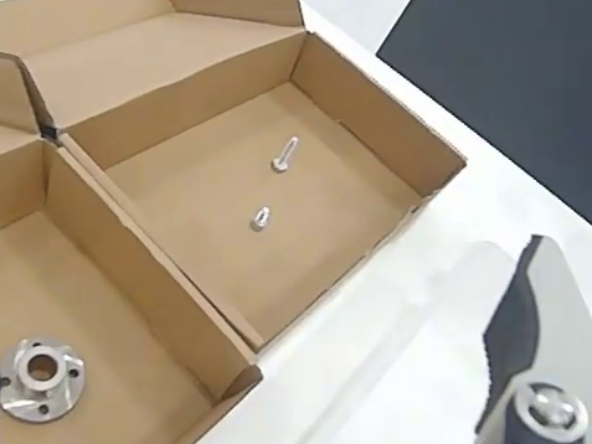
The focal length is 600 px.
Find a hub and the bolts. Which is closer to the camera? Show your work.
Hub: pixel (46, 381), depth ≈ 38.2 cm
Bolts: pixel (284, 156), depth ≈ 56.6 cm
Comparison: 38.2 < 56.6
Closer to the camera: hub
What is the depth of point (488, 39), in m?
1.221
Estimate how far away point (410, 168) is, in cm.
60.7
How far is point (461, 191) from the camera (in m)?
0.646
